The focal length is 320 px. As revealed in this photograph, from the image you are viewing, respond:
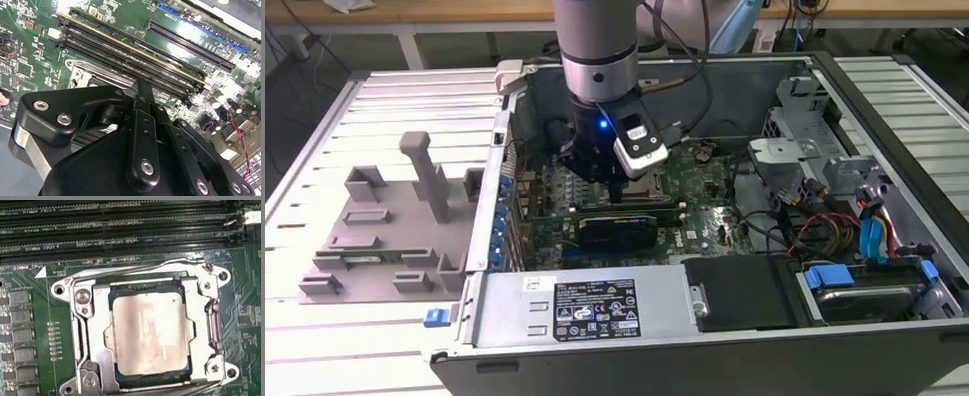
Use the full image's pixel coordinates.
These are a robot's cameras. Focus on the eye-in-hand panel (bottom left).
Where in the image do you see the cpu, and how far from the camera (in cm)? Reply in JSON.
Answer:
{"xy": [151, 335], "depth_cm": 17.9}

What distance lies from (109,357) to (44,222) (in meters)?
0.083

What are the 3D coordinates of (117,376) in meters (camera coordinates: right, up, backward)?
(-0.007, -0.043, -0.179)

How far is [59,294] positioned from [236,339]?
0.107m

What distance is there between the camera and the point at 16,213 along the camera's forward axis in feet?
0.563

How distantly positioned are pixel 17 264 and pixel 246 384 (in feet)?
0.493

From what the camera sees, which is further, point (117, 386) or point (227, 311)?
point (227, 311)

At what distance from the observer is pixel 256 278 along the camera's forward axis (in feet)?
0.656

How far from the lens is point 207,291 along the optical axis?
0.188m

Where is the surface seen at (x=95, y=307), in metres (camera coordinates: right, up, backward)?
(-0.019, -0.005, -0.175)

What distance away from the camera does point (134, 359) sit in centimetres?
17.7

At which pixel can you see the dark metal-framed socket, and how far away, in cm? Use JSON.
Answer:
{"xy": [79, 342], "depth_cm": 17.5}

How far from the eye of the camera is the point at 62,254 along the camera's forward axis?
177 millimetres

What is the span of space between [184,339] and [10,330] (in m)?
0.096

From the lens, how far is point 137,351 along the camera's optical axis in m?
0.177

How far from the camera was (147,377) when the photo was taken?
7.26 inches

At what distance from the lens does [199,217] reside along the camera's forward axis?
0.627 ft

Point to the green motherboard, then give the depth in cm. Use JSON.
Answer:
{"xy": [30, 318], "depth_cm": 16.9}

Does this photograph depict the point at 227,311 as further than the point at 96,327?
Yes
